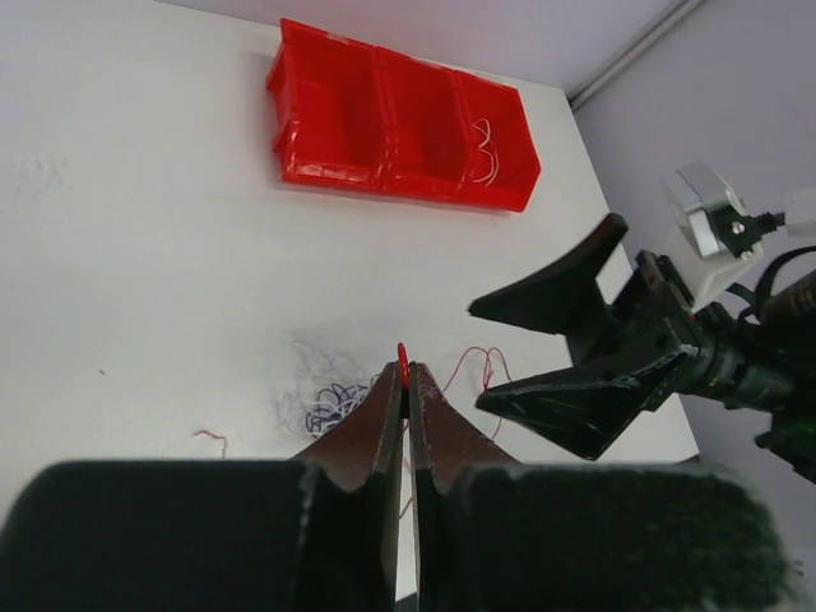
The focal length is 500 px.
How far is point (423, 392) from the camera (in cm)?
11.5
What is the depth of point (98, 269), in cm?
45.4
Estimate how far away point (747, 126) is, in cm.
74.9
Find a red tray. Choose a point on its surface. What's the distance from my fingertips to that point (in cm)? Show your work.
Where the fingertips would meet: at (405, 371), depth: about 14.9 cm
Red tray: at (375, 120), depth: about 59.6 cm
Ahead = object depth - fingertip depth = 59.6 - 14.9 = 44.7 cm
Right of the fingertips: about -4.1 cm
Down from the fingertips: about -24.8 cm
Straight-line distance = sqrt(ahead^2 + right^2 + down^2) = sqrt(44.7^2 + (-4.1)^2 + (-24.8)^2) = 51.3 cm
